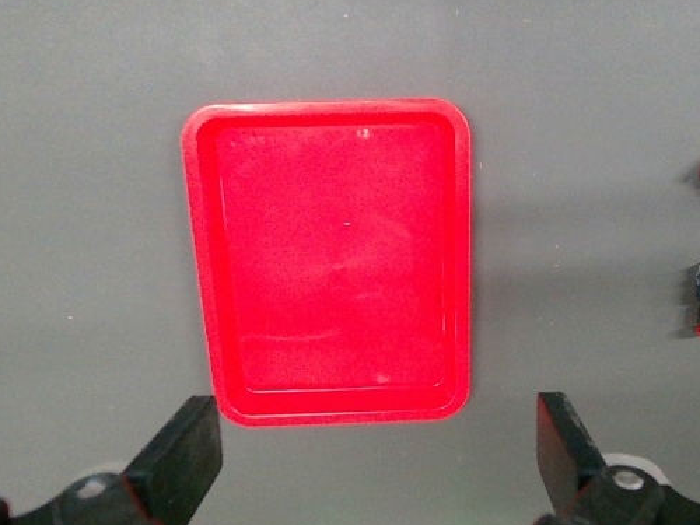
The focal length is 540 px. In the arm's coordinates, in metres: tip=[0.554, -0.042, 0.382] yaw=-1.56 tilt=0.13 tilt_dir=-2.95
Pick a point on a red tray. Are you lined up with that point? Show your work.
Red tray: at (331, 205)
Where the gripper would land: (394, 203)
Error right in the image ≈ -0.063 m
Error up in the image ≈ 0.001 m
Image right, in the arm's axes = (cos(yaw), sin(yaw)) = (cos(-1.56), sin(-1.56)) = (0.011, -1.000)
Image up, in the arm's axes = (-sin(yaw), cos(yaw)) = (1.000, 0.011)
Move = error right × image right + error up × image up = -0.063 × (0.011, -1.000) + 0.001 × (1.000, 0.011) = (0.000, 0.063) m
New position = tip + move = (0.554, -0.042) + (0.000, 0.063) = (0.554, 0.021) m
Distance to move = √(0.000² + 0.063²) = 0.063 m
Lined up (within 0.02 m)? 0.063 ≥ 0.02, so no
